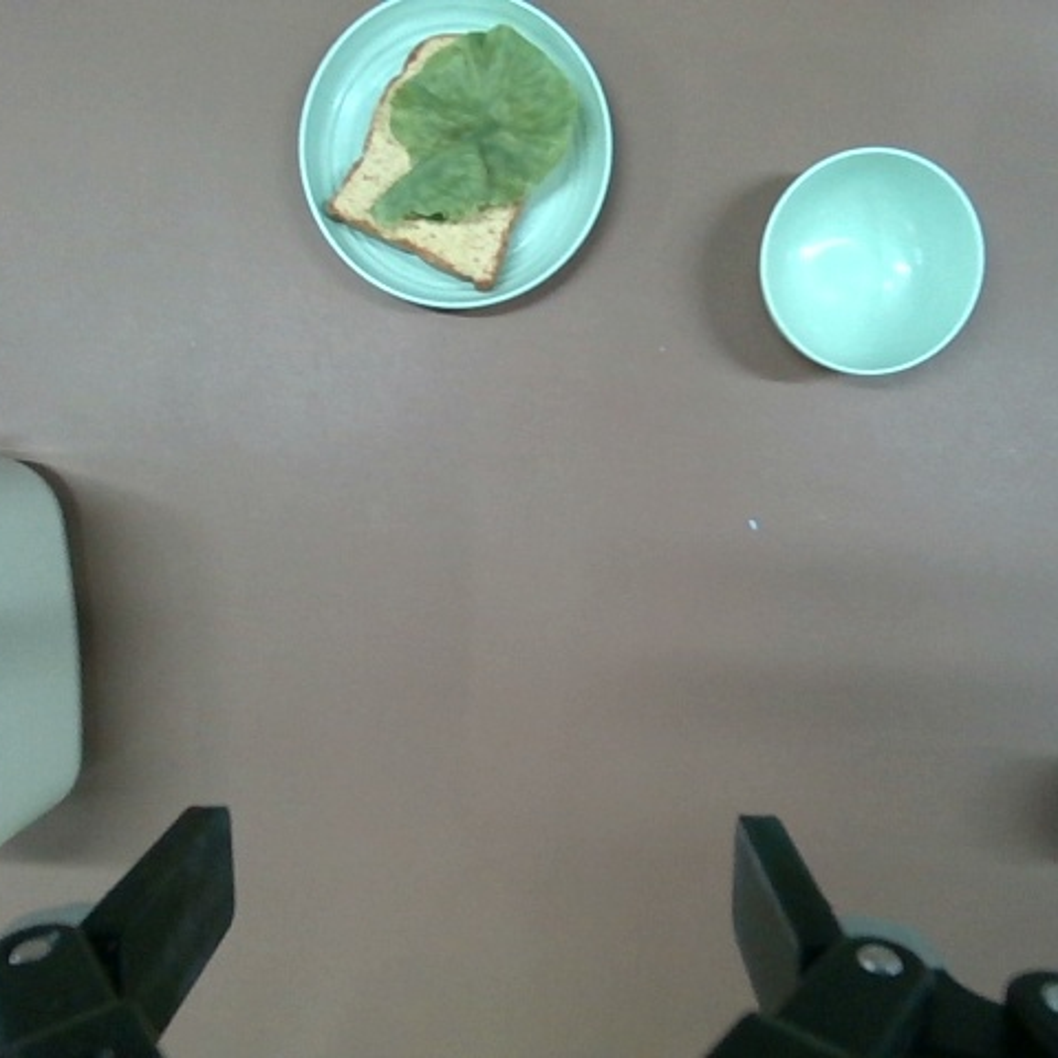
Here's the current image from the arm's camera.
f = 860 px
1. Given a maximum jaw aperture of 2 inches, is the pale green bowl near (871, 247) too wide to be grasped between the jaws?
Yes.
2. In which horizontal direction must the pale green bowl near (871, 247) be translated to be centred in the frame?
left
